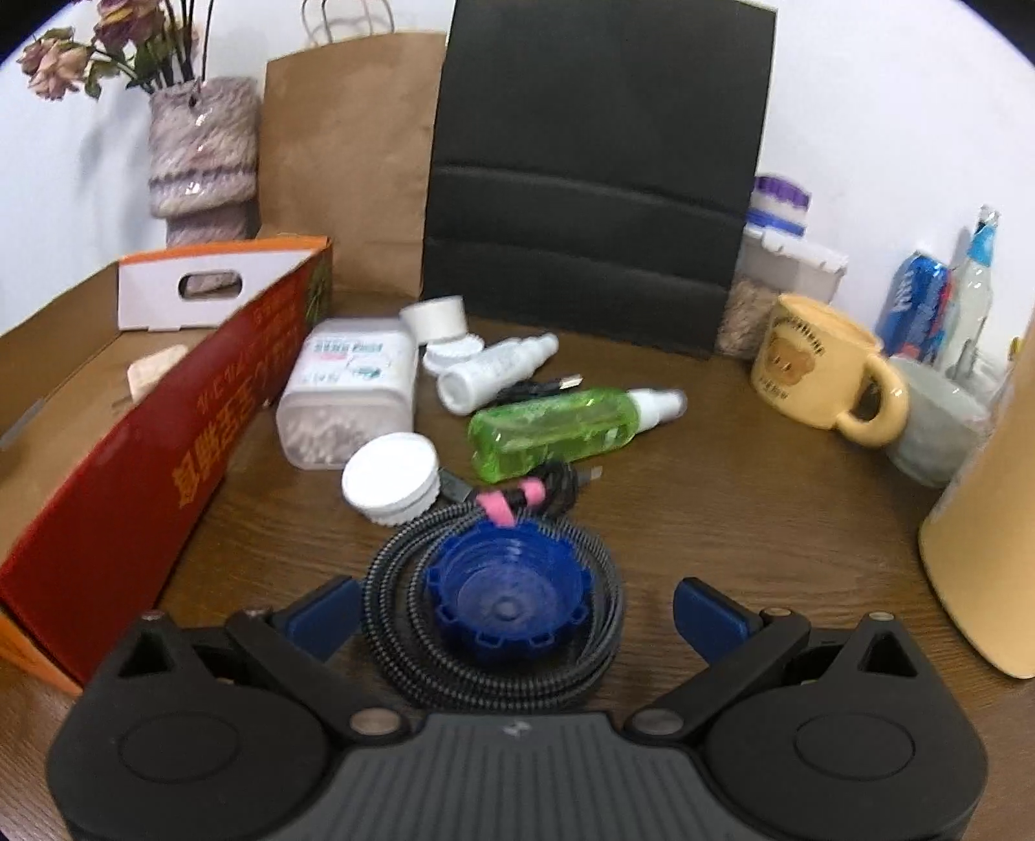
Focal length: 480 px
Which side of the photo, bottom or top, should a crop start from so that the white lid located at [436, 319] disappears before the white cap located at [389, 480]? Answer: top
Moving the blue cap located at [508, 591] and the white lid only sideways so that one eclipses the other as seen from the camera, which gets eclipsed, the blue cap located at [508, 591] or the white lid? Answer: the white lid
